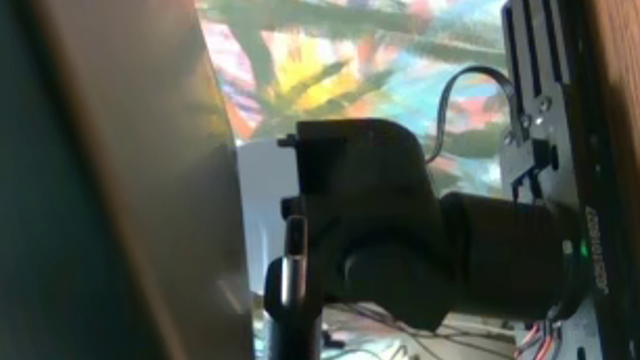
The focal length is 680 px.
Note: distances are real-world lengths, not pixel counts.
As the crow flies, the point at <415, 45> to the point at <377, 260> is 866 mm.
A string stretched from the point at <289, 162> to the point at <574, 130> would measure 161 mm.
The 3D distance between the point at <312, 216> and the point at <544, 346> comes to 142 mm.
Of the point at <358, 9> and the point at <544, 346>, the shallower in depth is the point at <544, 346>.
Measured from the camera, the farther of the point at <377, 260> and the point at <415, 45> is the point at <415, 45>.
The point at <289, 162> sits 319 mm from the camera.
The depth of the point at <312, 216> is 306 mm.
